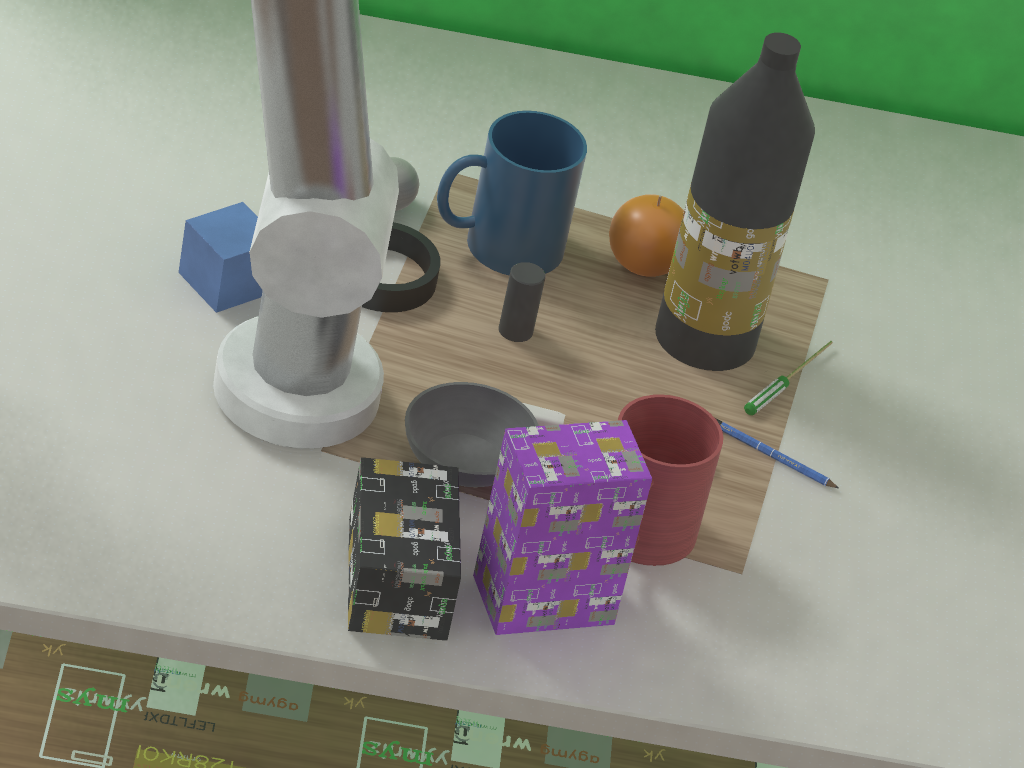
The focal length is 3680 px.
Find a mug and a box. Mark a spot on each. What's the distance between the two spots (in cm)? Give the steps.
Mug: pixel (674, 471), depth ≈ 285.5 cm
Box: pixel (404, 549), depth ≈ 278.7 cm
Offset across the image ≈ 21.5 cm
Depth offset = 285.5 − 278.7 = 6.8 cm
Total distance = √(offset across the image² + depth offset²) = √(21.5² + 6.8²) = 22.5 cm
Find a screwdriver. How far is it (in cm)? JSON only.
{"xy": [776, 387], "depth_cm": 309.4}
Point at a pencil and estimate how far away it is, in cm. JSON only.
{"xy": [776, 455], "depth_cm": 303.7}
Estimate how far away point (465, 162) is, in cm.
311.7
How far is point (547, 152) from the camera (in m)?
3.178
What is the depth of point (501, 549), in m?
2.805
